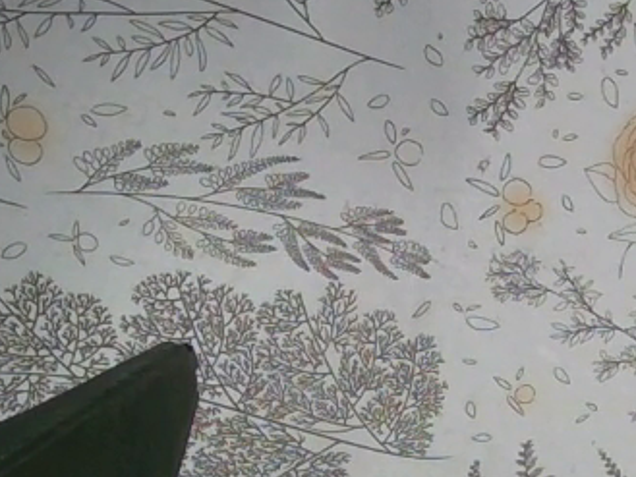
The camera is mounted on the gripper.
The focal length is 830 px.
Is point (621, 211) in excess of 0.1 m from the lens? yes
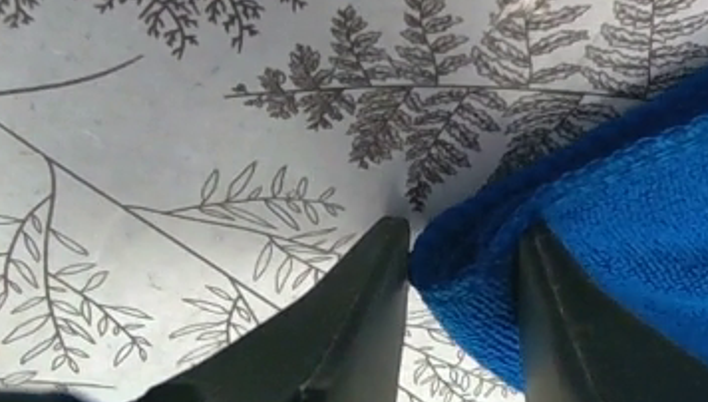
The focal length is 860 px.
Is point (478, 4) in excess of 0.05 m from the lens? yes
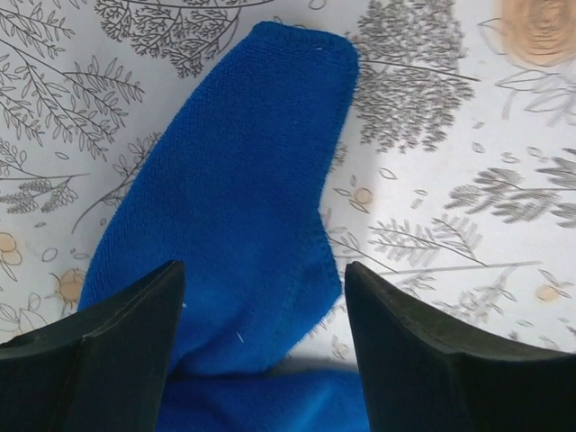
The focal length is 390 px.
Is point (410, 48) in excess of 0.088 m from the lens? yes
